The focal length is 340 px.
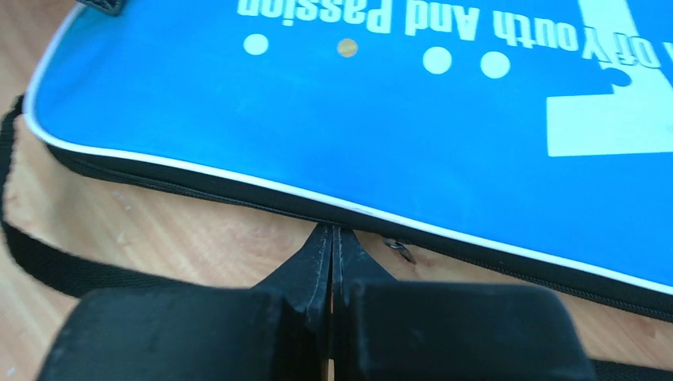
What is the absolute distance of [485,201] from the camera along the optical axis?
13.2cm

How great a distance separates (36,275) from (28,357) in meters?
0.035

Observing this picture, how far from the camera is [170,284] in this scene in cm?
15.6

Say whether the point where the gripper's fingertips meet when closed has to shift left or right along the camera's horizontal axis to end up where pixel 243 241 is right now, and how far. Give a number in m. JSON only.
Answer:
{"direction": "left", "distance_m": 0.037}

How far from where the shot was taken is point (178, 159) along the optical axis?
13.0cm

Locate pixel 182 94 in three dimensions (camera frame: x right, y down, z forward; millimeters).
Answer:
(-61, -38, 138)

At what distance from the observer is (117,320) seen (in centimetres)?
3.2

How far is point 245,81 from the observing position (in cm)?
14.1

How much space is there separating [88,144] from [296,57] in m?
0.089

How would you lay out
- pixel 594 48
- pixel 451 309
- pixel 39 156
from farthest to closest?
pixel 39 156, pixel 594 48, pixel 451 309

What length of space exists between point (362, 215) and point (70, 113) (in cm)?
12.4

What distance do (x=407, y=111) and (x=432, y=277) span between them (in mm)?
78

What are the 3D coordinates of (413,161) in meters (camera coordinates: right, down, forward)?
(0.032, -0.011, 0.135)

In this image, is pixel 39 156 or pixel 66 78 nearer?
pixel 66 78

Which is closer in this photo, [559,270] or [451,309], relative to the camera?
[451,309]

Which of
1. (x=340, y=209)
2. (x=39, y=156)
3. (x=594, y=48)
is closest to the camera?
(x=340, y=209)

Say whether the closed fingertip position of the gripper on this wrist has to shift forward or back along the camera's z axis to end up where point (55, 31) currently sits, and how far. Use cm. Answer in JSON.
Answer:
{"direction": "forward", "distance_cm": 3.5}

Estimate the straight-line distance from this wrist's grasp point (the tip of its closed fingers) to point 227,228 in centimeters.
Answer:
4.7

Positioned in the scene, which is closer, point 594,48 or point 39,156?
point 594,48

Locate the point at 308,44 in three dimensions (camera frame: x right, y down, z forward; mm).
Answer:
(-11, -62, 145)

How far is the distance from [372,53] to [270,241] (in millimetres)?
97

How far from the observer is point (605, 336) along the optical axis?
6.11 inches

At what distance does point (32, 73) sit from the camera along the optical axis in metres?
0.179

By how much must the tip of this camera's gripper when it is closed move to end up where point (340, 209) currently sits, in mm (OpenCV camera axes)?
(9, -10, -21)

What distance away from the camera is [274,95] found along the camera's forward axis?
140 millimetres

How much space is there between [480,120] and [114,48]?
0.517 ft

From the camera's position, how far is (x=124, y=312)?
33 mm
